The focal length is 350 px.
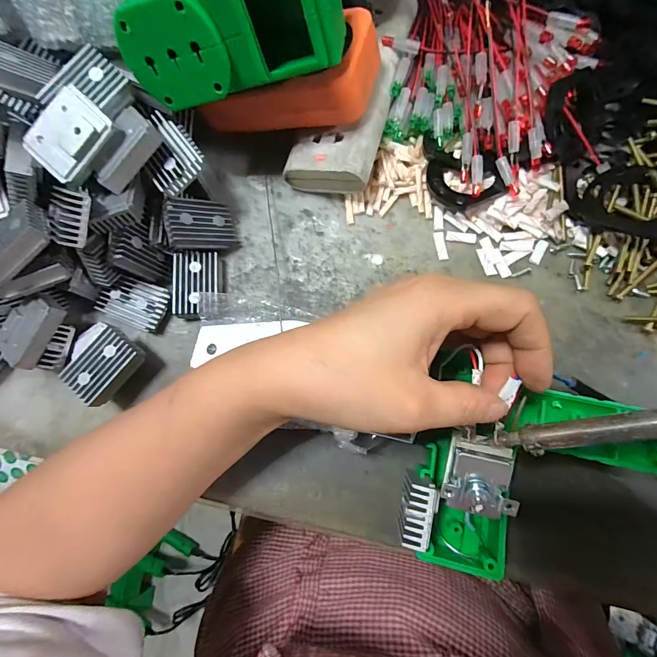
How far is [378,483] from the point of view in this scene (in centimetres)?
22.8

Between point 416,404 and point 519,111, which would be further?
point 519,111

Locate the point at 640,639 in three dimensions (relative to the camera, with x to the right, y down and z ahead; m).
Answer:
(0.689, 0.686, 0.776)

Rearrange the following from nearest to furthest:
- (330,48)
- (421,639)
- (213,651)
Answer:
1. (330,48)
2. (421,639)
3. (213,651)

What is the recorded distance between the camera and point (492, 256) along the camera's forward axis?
0.247 m

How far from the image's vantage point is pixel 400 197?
26.4cm

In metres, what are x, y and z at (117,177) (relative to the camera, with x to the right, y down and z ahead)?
(-0.125, -0.089, 0.208)

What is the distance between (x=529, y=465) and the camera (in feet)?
0.725

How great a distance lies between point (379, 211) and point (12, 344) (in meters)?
0.265

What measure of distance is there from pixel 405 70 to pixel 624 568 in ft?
1.145

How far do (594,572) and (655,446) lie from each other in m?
0.084

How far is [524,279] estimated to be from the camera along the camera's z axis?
0.247 metres

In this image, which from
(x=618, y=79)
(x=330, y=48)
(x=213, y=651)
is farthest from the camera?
(x=213, y=651)

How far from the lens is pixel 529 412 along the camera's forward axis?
0.213 meters

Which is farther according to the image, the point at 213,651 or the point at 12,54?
the point at 213,651

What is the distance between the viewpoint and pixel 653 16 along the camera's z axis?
22.6cm

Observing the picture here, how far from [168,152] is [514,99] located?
8.83 inches

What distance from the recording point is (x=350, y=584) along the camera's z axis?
0.305m

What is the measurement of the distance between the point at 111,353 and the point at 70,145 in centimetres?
12.1

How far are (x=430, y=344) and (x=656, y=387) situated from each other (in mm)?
188

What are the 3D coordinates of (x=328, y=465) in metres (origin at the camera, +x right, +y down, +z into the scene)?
(0.000, 0.089, 0.230)

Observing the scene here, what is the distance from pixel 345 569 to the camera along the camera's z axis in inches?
12.47

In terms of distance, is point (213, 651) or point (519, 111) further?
point (213, 651)
